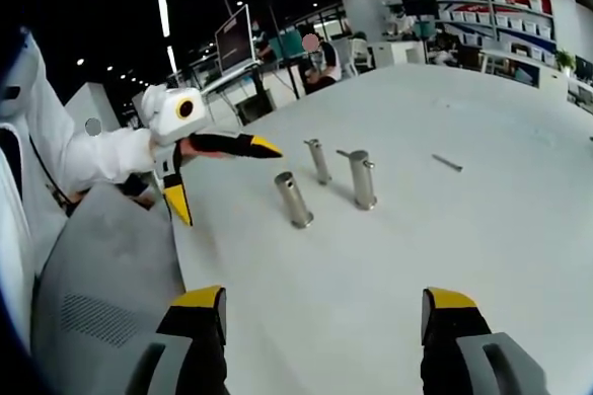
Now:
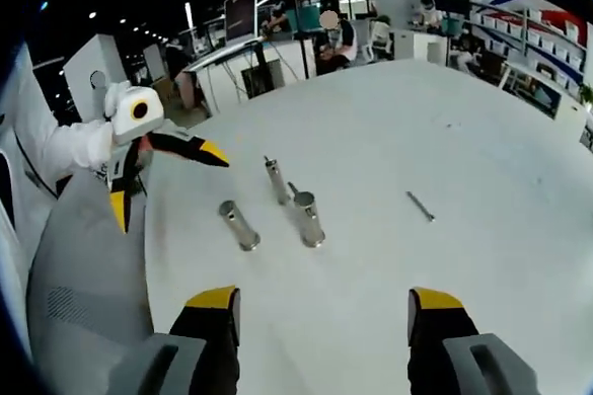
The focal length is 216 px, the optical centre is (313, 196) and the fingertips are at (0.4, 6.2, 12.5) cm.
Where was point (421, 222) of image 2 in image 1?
[451, 175]
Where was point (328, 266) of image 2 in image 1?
[386, 223]
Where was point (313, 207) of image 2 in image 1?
[368, 160]
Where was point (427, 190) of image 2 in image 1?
[447, 149]
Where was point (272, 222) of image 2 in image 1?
[320, 197]
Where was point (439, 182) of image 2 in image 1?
[455, 144]
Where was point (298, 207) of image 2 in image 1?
[352, 165]
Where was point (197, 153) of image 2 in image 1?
[247, 148]
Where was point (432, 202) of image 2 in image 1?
[455, 157]
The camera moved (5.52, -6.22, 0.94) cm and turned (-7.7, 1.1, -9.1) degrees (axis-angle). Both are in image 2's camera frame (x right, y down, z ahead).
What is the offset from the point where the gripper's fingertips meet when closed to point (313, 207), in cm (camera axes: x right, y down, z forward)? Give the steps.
Same point in image 1: (368, 160)
Lens distortion: small
With the camera's turn undone = (368, 160) rotated by (7.7, -1.1, 9.1) degrees = (373, 139)
Shift in y = 139 - 207 = -68 px
Pixels from centre = 139 - 196 = -57 px
Depth = (focal length * move down - pixels from centre * move ahead) / shift = (216 * (-6.22) - (-57) * 0.94) / (-68) = (-1343.52 - (-53.58)) / (-68) = -1289.94 / (-68) = 19.0 cm
Right of the camera = (x - centre x) * depth / focal length = (313 - 313) * 19.0 / 216 = 0.0 cm
Down from the camera = (y - centre y) * depth / focal length = (207 - 196) * 19.0 / 216 = 1.0 cm
From the fingertips = (right, down, depth) - fingertips = (0.0, 1.0, 19.0) - (0.4, 6.2, 12.5) = (-0.4, -5.2, 6.5) cm
Between the fingers? no
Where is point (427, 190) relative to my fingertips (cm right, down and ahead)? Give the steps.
Same point in image 1: (447, 149)
Lens distortion: too large to triangulate
Depth ~ 25.6 cm
Right of the camera ~ 15.0 cm
Down from the camera ~ -0.7 cm
From the fingertips = (right, down, depth) - fingertips = (15.0, -0.7, 25.6) - (0.4, 6.2, 12.5) = (14.6, -6.9, 13.1) cm
Between the fingers? no
